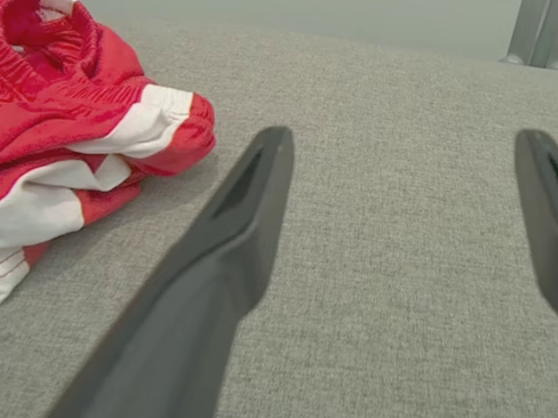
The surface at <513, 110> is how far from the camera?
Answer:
Roughly 346 mm from the viewpoint.
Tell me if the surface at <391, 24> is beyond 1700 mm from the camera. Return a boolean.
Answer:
false
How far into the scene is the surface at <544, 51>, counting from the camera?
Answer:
Maybe 685 mm.
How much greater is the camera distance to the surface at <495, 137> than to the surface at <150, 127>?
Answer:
The surface at <495, 137> sits 69 mm further back.
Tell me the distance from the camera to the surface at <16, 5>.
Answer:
339 mm, roughly.
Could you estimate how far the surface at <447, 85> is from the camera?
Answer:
Somewhere near 373 mm.
